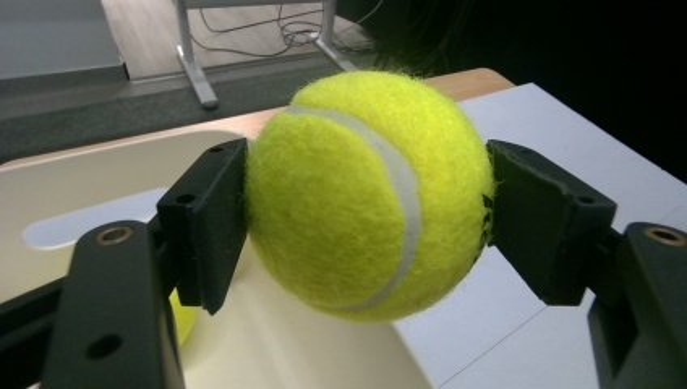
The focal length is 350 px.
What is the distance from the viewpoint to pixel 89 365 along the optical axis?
0.155 feet

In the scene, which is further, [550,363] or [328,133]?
[550,363]

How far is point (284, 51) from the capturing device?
2.058 m

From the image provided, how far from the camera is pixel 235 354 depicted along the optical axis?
25.6 cm

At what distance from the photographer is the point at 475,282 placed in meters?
0.338

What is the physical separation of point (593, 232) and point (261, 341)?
24.3 centimetres

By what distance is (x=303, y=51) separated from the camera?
209.3cm

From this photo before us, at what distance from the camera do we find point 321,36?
2.105 metres

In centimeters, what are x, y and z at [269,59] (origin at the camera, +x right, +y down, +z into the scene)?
(-41.2, -76.0, 196.7)

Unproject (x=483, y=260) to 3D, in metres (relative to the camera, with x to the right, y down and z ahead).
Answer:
(0.143, 0.067, 0.358)

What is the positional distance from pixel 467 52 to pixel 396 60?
598mm

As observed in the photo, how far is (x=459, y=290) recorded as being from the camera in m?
0.328

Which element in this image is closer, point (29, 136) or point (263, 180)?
point (263, 180)

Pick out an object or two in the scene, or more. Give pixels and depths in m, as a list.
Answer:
- yellow tennis ball (368,195): 0.080 m

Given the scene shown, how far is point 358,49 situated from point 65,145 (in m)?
1.635

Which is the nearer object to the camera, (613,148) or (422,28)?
(613,148)

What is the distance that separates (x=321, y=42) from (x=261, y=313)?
2098 millimetres

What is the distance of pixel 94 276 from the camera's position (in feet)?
0.204
